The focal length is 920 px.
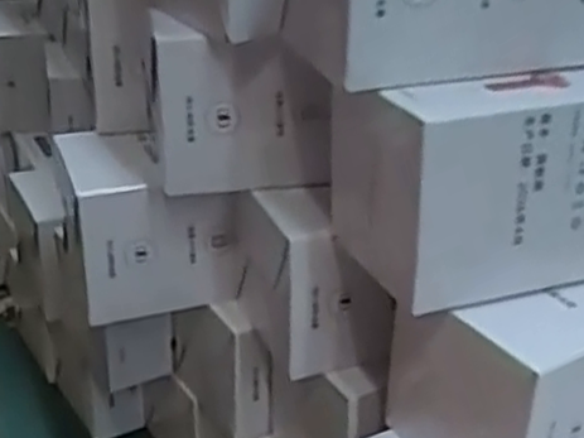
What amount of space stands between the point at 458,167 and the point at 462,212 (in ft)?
0.056

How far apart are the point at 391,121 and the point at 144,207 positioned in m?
0.145

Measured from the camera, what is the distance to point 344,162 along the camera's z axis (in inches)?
13.61

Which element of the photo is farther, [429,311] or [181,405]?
[181,405]

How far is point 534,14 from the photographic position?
12.35 inches

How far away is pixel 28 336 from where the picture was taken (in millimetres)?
668

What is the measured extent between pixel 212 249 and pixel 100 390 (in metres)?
0.169

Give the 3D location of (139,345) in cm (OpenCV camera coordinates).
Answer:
(-8.3, 6.9, 50.3)

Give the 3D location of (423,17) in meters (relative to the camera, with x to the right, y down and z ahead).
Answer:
(0.043, -0.066, 0.303)

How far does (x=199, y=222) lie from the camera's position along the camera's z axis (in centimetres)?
42.7

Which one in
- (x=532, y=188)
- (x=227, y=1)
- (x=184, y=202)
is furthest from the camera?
(x=184, y=202)

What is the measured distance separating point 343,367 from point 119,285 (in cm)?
11.3

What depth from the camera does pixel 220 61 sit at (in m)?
0.380

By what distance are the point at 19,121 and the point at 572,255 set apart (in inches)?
16.44

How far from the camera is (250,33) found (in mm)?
367

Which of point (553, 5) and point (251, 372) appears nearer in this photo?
point (553, 5)

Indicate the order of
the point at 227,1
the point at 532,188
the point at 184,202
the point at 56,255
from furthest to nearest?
the point at 56,255 → the point at 184,202 → the point at 227,1 → the point at 532,188

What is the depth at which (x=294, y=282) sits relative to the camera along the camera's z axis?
0.383m

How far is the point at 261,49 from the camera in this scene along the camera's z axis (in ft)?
1.217

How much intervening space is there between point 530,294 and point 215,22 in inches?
6.34

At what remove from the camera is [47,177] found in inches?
22.73

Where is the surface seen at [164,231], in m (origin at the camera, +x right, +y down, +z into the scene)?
(-0.059, 0.006, 0.426)

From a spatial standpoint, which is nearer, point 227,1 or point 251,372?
point 227,1
